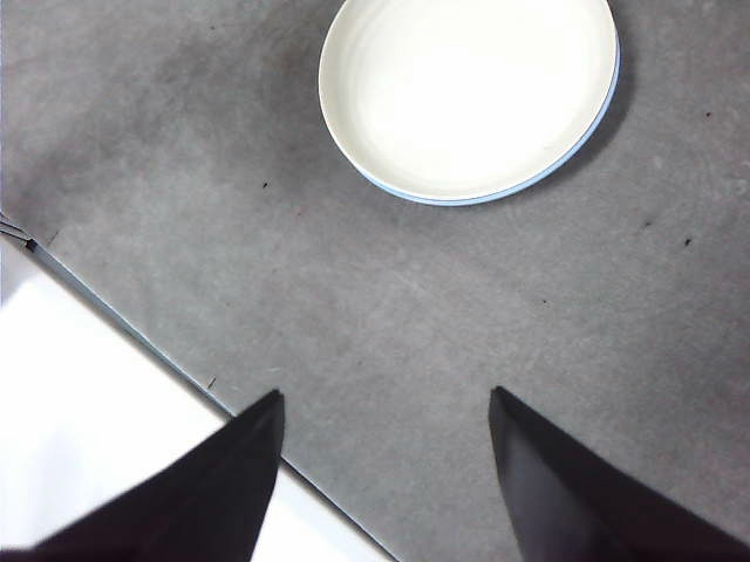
fingertip-to-white plate at [457, 102] distance	310 mm
